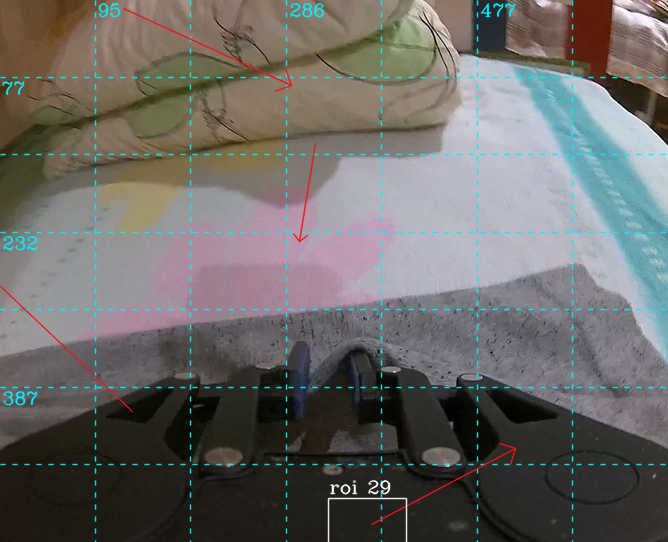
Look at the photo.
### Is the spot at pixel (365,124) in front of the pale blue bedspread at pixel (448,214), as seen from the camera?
No

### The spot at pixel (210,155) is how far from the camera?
389 mm

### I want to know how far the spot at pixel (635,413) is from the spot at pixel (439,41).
339 mm

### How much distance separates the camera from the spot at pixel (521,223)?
256 mm

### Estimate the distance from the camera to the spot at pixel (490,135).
367 mm

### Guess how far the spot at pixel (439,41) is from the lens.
295 mm

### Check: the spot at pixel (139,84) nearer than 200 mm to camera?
No

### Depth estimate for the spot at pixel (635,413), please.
129 mm

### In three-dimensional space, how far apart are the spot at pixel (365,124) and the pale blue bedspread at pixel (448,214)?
149 mm

